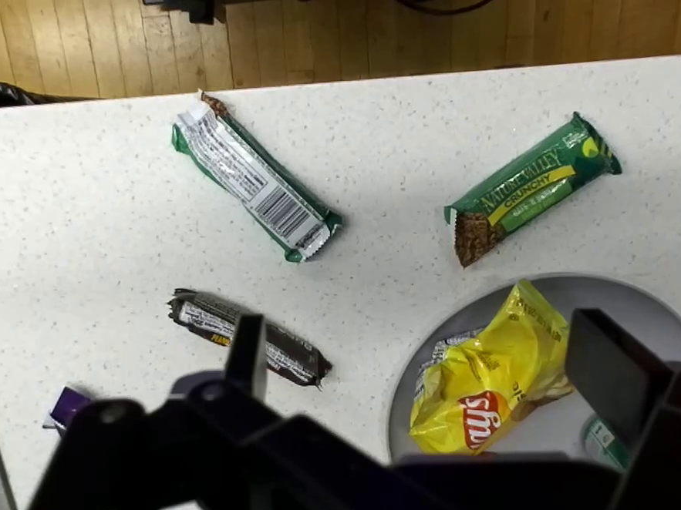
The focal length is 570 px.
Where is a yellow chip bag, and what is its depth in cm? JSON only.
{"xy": [500, 376], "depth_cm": 41.7}
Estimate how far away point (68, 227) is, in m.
0.421
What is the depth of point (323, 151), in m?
0.405
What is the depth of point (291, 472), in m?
0.087
